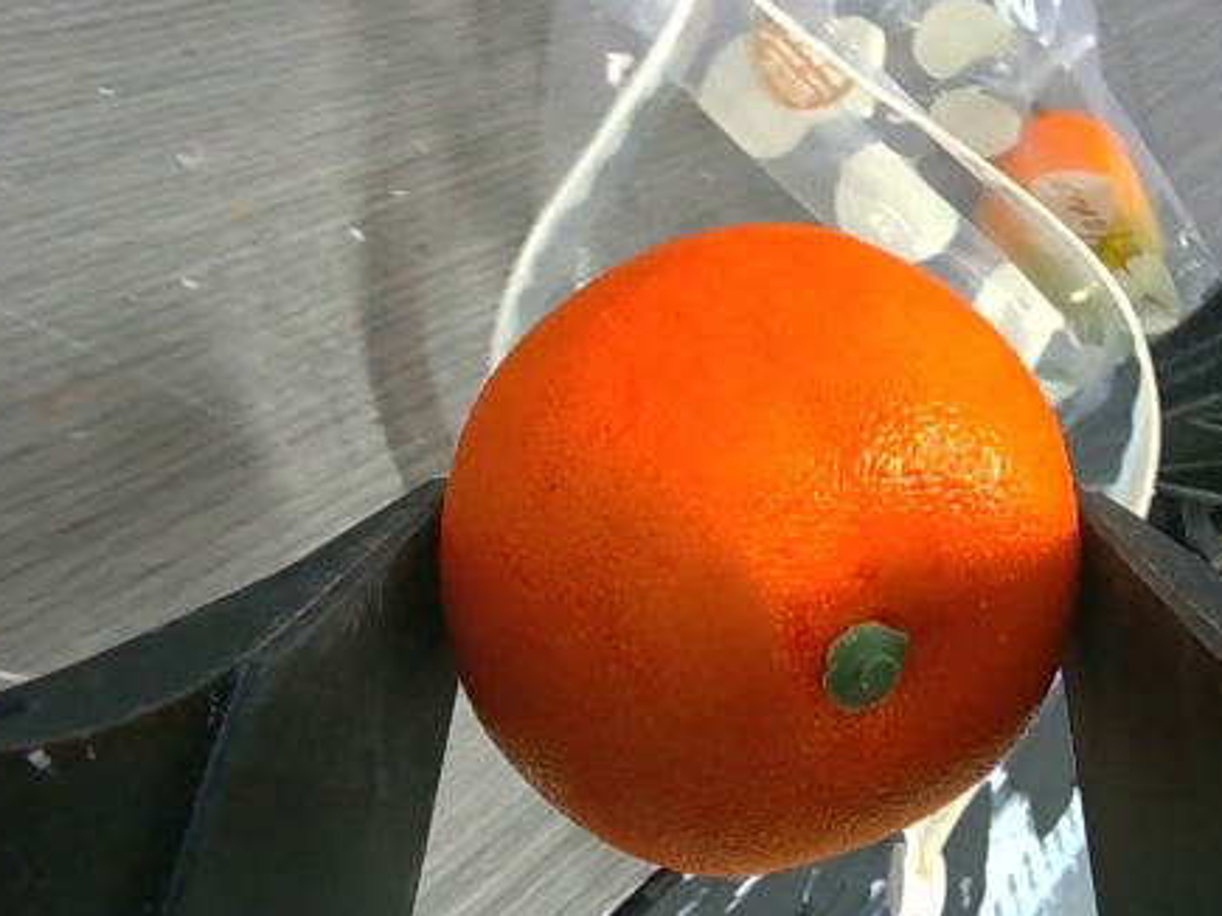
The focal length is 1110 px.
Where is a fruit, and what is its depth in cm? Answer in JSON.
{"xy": [759, 546], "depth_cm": 10.6}
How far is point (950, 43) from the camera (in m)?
0.33
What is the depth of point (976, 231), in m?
0.25
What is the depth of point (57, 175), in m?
0.19
